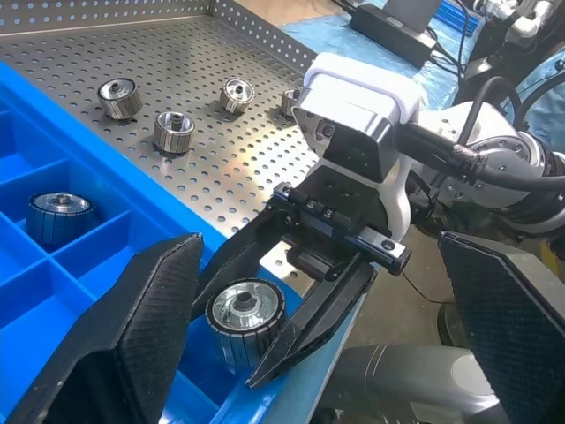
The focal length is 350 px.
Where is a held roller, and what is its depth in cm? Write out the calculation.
Location: (245, 318)
Endpoints: (232, 282), (265, 350)
Apparent size = sqrt((265 - 232)**2 + (350 - 282)**2) = 76 px
True size ~ 3.4 cm
Depth = focal length * true size / apparent size = 350 * 3.4 / 76 = 15.7 cm
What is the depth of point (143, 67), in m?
0.398
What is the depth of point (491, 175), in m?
0.141
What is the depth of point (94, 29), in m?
0.412
